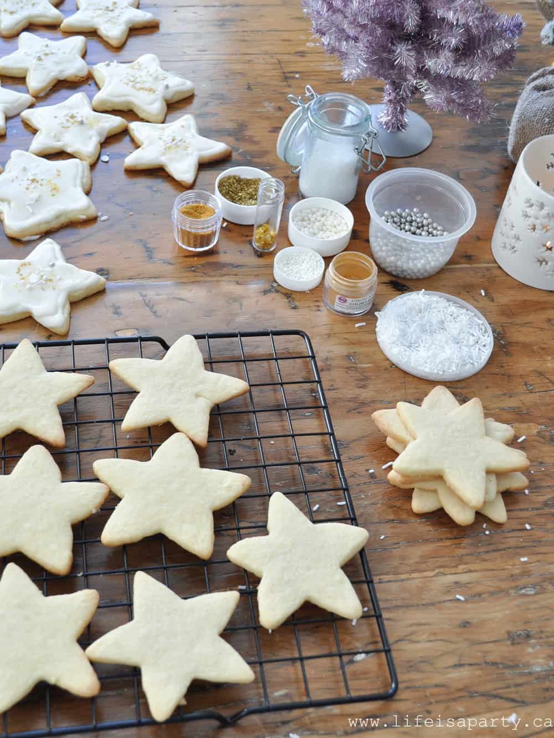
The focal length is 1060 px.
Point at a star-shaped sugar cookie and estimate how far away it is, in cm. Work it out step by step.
Pixel: (174, 643)
Edge pixels: (95, 640), (239, 654)
Span in pixels = √((239 - 95)² + (654 - 640)²) = 145 px
Physical span ≈ 7.9 cm
Depth = focal length · physical span / span in pixels = 1060 · 7.9 / 145 = 57.8 cm
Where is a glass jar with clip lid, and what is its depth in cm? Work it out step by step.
Pixel: (329, 144)
Edge pixels: (308, 85), (339, 201)
Span in pixels = √((339 - 308)² + (201 - 85)²) = 120 px
Physical span ≈ 9.4 cm
Depth = focal length · physical span / span in pixels = 1060 · 9.4 / 120 = 83.0 cm
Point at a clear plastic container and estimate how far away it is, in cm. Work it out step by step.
Pixel: (427, 201)
Edge pixels: (395, 276), (436, 172)
Span in pixels = √((436 - 395)² + (276 - 172)²) = 112 px
Physical span ≈ 8.6 cm
Depth = focal length · physical span / span in pixels = 1060 · 8.6 / 112 = 81.4 cm
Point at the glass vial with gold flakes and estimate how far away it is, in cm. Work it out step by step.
Pixel: (268, 214)
Edge pixels: (263, 251), (272, 178)
Span in pixels = √((272 - 263)² + (251 - 178)²) = 74 px
Physical span ≈ 5.6 cm
Depth = focal length · physical span / span in pixels = 1060 · 5.6 / 74 = 80.2 cm
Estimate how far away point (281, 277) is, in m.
0.790
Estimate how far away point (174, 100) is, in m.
0.913
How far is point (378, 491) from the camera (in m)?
0.688
